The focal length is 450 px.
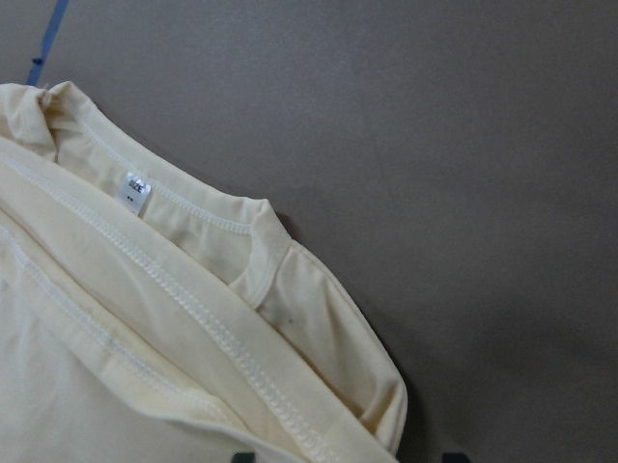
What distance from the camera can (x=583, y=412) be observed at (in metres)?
0.142

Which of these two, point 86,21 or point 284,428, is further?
point 86,21

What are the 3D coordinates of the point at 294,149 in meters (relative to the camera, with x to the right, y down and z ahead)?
(-0.007, -0.035, 0.194)

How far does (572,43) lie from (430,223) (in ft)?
0.255

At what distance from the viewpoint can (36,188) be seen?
25.8 cm

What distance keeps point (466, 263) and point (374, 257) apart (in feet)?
0.113

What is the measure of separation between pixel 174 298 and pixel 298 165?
0.262 ft

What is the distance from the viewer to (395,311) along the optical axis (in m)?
0.170

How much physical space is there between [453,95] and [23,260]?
9.38 inches

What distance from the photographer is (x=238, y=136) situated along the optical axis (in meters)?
0.207

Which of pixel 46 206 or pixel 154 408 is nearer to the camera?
pixel 154 408

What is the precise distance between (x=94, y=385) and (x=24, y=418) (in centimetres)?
6.5

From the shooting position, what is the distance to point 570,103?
15.2 centimetres

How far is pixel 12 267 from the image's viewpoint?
0.253 meters

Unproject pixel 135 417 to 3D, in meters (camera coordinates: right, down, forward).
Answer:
(-0.078, 0.084, 0.199)

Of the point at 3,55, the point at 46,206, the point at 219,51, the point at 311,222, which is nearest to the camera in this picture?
the point at 311,222

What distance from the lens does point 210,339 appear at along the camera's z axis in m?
0.186

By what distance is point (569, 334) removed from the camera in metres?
0.146

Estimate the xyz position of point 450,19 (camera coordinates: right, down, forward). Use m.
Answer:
(0.054, -0.081, 0.171)

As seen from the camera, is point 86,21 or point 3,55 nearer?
point 86,21

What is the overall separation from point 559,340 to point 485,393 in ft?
0.100

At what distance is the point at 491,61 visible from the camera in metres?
0.164

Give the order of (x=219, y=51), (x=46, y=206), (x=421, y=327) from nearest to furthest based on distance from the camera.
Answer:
(x=421, y=327) < (x=219, y=51) < (x=46, y=206)
